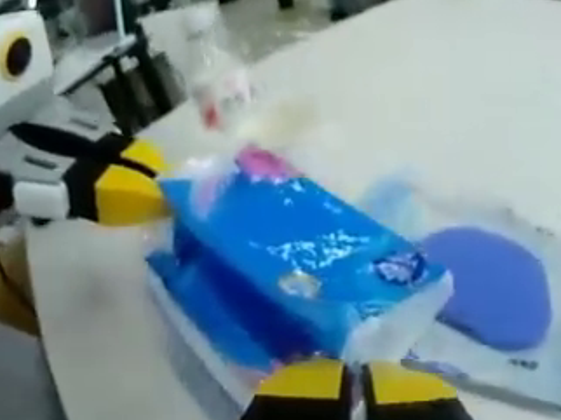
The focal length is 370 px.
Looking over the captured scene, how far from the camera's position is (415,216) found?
262mm

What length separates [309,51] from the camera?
2.172 feet

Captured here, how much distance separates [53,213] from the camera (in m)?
0.168

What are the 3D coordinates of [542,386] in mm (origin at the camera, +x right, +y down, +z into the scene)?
(136, 99, 146)

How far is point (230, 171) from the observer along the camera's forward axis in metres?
0.192

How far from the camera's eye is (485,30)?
553 mm

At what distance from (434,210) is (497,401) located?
0.149 meters

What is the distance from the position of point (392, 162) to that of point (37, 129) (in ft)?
0.987

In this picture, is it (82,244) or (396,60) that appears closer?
(82,244)

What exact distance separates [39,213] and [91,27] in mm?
723

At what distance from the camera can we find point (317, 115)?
0.280m

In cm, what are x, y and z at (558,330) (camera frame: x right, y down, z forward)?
(16.0, 7.5, 16.5)

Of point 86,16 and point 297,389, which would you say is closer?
point 297,389

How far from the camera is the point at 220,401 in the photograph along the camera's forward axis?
0.216 meters

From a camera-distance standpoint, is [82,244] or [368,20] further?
[368,20]

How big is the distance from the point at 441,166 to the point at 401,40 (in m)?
0.385

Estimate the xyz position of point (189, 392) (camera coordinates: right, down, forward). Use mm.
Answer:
(-67, 123, 226)

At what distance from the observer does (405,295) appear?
139mm

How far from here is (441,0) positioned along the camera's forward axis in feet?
2.566

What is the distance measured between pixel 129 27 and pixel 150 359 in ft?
2.031

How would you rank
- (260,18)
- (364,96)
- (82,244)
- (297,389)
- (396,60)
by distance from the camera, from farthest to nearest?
1. (260,18)
2. (396,60)
3. (364,96)
4. (82,244)
5. (297,389)

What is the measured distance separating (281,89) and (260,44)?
349.3cm

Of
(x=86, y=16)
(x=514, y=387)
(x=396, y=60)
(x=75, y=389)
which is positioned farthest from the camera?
(x=86, y=16)
